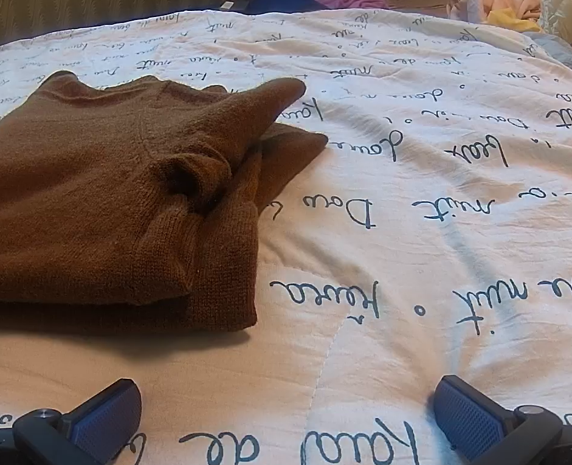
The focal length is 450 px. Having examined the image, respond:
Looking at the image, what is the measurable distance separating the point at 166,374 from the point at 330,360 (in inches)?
2.13

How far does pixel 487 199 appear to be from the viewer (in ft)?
0.707

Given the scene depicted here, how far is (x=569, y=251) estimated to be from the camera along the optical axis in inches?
6.83

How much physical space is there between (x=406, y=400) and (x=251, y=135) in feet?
0.448

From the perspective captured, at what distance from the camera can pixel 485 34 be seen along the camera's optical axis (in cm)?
50.7

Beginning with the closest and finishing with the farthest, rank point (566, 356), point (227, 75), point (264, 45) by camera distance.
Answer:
point (566, 356), point (227, 75), point (264, 45)

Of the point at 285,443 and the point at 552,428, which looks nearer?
the point at 552,428

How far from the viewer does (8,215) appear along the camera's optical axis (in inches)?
6.47

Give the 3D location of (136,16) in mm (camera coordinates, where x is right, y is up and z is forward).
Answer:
(-428, 633, 1159)

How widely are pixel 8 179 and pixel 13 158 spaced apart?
0.017 meters

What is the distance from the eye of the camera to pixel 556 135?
0.891 ft

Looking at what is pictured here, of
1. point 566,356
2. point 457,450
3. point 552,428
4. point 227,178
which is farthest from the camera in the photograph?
point 227,178

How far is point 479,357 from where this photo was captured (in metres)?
0.141

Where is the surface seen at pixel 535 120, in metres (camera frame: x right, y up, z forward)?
(0.186, 0.088, 0.297)

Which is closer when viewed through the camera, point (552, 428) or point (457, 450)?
point (552, 428)

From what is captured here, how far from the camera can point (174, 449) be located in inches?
4.54

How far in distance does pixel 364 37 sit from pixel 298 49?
109mm

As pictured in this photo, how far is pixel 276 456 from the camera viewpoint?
11.3cm

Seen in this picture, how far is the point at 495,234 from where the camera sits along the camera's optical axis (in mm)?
191

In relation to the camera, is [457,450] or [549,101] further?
[549,101]

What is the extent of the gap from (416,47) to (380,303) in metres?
0.415

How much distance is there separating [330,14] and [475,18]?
0.306 m

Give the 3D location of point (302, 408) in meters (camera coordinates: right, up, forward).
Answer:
(0.005, -0.052, 0.127)
